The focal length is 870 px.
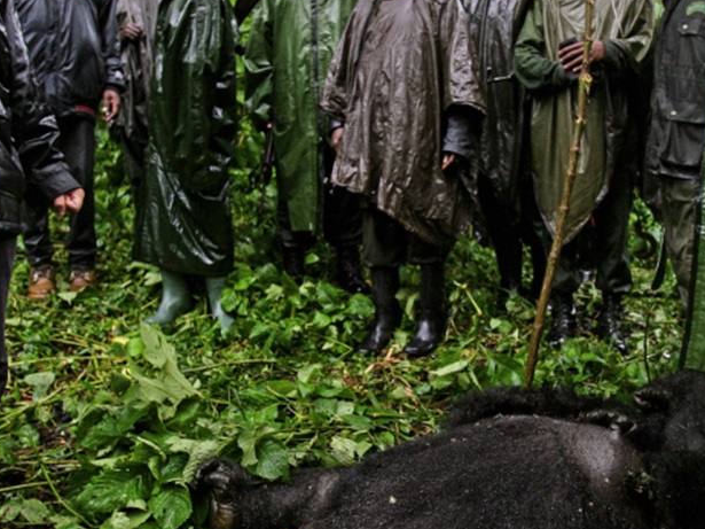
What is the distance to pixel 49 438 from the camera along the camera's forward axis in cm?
361

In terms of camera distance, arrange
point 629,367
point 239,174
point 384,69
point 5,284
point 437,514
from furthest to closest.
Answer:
point 239,174 → point 384,69 → point 629,367 → point 5,284 → point 437,514

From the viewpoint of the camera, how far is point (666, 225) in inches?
166

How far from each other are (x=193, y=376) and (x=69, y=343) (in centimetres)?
96

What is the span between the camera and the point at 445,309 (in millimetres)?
4801

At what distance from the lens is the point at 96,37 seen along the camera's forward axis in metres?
5.69

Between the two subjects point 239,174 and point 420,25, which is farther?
point 239,174

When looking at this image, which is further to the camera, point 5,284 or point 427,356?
point 427,356

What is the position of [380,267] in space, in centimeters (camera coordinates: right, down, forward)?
(16, 2, 478)

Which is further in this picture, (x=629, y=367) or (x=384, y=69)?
(x=384, y=69)

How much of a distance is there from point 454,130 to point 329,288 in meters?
1.25

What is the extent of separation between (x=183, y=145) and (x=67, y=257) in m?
1.63

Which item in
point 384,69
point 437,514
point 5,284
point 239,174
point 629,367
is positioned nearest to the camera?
point 437,514

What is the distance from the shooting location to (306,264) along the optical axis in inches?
234

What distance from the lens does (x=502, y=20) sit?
548 cm

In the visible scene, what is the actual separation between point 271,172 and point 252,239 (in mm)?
481

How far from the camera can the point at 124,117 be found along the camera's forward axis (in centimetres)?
606

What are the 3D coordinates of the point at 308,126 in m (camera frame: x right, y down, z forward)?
(-0.26, -0.85, 5.46)

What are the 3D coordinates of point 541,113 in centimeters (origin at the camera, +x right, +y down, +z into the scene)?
(106, -84, 480)

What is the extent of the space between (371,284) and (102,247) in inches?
90.4

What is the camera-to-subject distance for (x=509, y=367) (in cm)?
377

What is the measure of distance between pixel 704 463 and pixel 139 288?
12.5 feet

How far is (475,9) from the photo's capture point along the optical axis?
18.6ft
